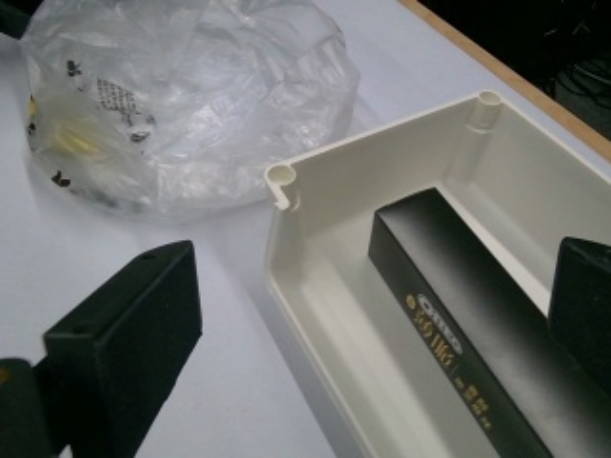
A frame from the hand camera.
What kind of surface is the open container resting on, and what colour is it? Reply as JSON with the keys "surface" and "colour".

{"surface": "tabletop", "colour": "white"}

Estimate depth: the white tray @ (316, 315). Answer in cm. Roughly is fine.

About 28 centimeters

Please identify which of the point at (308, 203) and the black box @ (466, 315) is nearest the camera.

The black box @ (466, 315)

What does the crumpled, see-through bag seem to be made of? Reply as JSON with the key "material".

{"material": "plastic"}

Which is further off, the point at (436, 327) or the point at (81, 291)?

The point at (81, 291)

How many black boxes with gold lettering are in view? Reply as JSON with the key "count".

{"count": 1}

